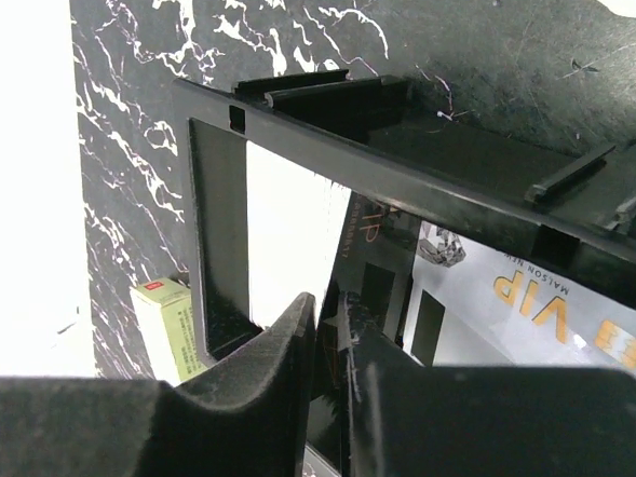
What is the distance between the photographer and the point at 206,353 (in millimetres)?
208

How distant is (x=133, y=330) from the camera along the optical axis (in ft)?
1.712

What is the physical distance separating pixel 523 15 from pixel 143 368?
1.728 feet

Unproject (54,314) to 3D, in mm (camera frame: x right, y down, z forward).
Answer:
(-340, 99, 624)

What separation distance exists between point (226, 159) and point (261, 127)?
39 mm

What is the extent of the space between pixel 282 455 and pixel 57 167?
0.483 m

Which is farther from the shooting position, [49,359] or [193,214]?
[49,359]

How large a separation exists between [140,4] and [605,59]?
0.883 ft

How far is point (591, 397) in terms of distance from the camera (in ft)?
0.103

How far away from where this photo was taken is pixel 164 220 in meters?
0.373

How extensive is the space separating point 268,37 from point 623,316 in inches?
7.43

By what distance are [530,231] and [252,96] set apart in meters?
0.096

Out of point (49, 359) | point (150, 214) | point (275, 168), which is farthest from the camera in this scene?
point (49, 359)

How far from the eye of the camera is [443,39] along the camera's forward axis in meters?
0.163

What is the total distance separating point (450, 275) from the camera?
0.170 meters

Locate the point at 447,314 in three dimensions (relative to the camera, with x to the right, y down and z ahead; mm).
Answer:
(50, 29, 175)

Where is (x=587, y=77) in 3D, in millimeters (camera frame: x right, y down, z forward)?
(80, -48, 133)

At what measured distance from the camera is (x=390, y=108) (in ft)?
0.574

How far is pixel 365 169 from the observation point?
11.3 cm

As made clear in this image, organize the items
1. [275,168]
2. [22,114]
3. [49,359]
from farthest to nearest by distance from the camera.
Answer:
1. [49,359]
2. [22,114]
3. [275,168]

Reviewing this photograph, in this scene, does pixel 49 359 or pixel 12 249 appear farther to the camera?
pixel 49 359

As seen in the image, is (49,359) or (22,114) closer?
(22,114)

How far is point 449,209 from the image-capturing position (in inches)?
3.94
